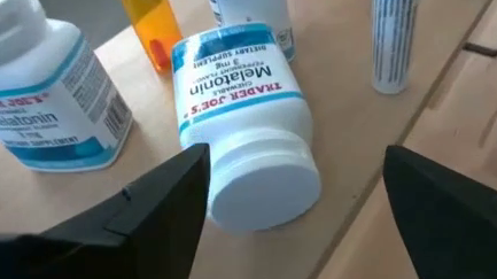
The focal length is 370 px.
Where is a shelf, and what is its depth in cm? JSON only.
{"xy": [452, 4], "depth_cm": 21.5}
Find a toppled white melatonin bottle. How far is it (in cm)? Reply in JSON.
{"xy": [245, 123], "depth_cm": 13.4}
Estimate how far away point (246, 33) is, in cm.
16.1
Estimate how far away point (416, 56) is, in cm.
19.0
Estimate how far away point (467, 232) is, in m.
0.070
